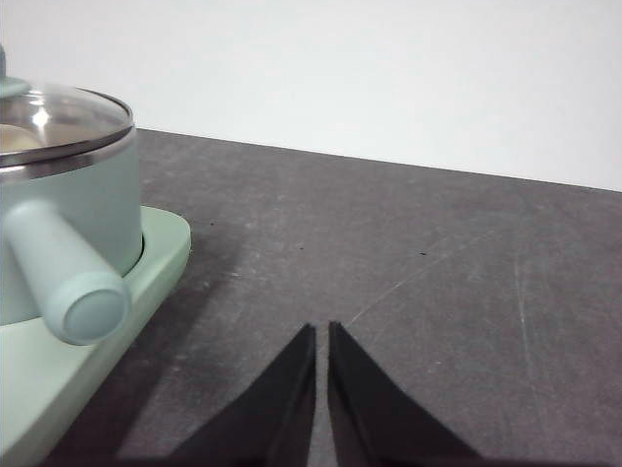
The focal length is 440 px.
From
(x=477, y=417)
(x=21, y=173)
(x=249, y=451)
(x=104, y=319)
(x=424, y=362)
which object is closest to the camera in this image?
(x=249, y=451)

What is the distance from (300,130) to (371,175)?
0.15 m

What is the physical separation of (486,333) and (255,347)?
185 mm

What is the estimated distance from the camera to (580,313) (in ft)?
1.29

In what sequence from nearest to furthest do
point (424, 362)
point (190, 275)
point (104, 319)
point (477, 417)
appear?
1. point (104, 319)
2. point (477, 417)
3. point (424, 362)
4. point (190, 275)

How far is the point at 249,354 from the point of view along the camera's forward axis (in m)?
0.31

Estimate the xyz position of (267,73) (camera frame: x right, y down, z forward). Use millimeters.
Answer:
(-67, -249, 692)

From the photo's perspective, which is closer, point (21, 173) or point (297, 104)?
point (21, 173)

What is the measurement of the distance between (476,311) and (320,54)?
0.46 metres

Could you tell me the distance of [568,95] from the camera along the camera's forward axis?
2.096 feet

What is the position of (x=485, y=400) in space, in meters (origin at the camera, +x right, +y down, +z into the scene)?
(0.116, 0.111, 0.295)

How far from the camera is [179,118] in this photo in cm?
74.5

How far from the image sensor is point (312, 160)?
2.292 ft

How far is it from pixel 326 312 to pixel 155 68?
1.788ft

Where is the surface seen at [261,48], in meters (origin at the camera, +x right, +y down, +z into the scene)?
(-0.074, -0.280, 0.676)

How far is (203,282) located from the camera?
1.263ft

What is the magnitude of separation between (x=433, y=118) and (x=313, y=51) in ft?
0.68

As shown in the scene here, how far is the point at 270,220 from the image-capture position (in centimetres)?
50.1

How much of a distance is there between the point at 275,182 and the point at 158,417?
385 millimetres

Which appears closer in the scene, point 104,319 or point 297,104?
point 104,319

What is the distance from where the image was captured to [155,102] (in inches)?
29.05

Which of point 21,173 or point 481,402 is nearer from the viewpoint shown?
point 21,173

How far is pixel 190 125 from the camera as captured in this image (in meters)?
0.75
